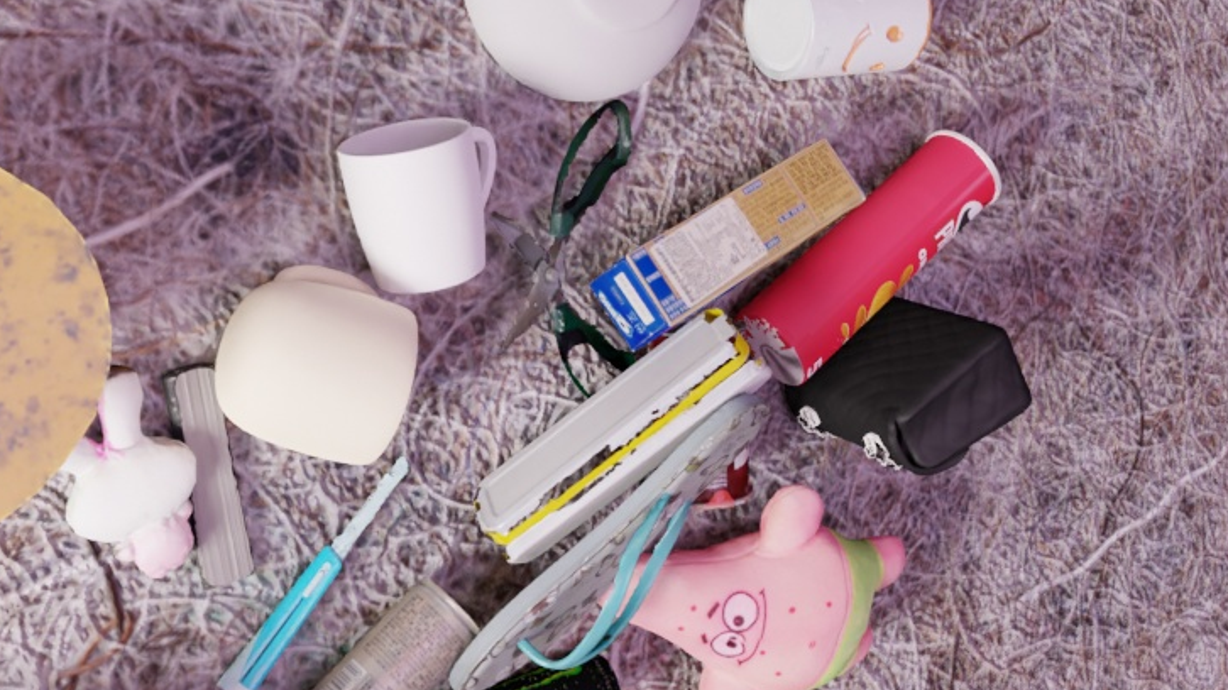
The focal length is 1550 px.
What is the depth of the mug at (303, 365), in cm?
90.6
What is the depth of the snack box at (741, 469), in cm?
106.6
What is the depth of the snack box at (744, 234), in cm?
104.8
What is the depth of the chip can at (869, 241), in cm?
113.2
